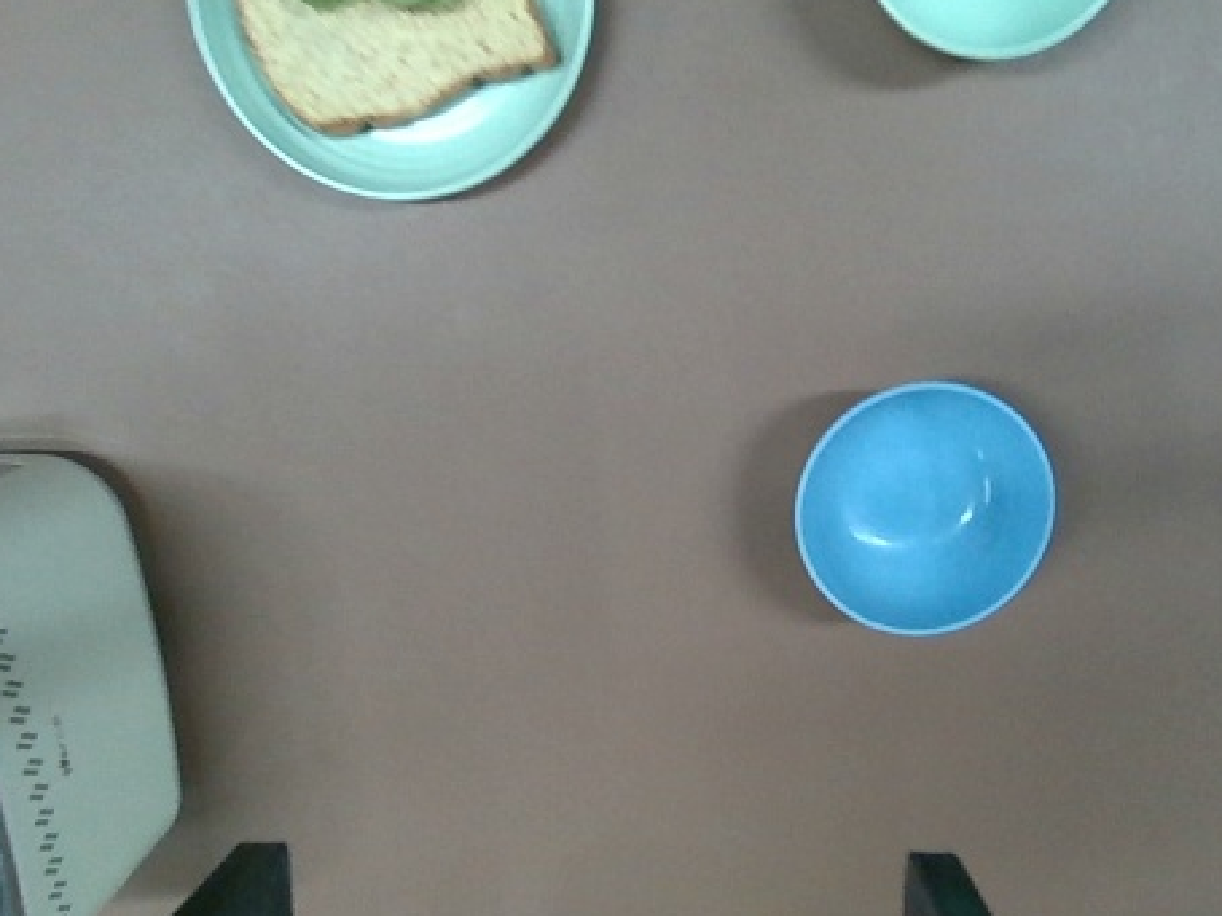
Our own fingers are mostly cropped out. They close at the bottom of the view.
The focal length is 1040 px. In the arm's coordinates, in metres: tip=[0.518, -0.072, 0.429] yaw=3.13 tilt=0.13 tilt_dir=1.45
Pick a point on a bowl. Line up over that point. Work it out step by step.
Bowl: pixel (927, 490)
Spot straight below the gripper: (656, 455)
Offset right in the picture ≈ 0.150 m
Offset up in the picture ≈ -0.020 m
Picture right, in the arm's axes = (cos(yaw), sin(yaw)) = (cos(3.13), sin(3.13)) = (-1.000, 0.012)
Picture up, in the arm's axes = (-sin(yaw), cos(yaw)) = (-0.012, -1.000)
Move = offset right × picture right + offset up × picture up = 0.150 × (-1.000, 0.012) + (-0.020) × (-0.012, -1.000) = (-0.150, 0.022) m
New position = tip + move = (0.518, -0.072) + (-0.150, 0.022) = (0.368, -0.050) m
Length of the move = √((-0.150)² + 0.022²) = 0.152 m
Already lined up (within 0.02 m)? 0.152 ≥ 0.02, so no
